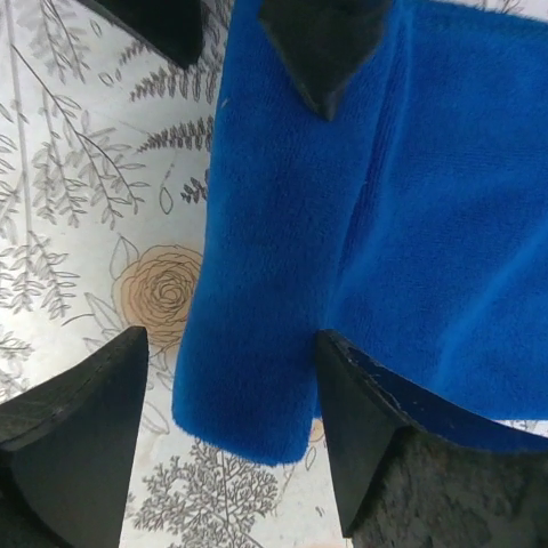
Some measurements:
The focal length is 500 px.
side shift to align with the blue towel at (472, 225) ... right: 8.8 cm
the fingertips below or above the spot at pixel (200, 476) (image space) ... above
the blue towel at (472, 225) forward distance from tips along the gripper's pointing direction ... 4.9 cm
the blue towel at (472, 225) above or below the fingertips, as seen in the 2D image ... above
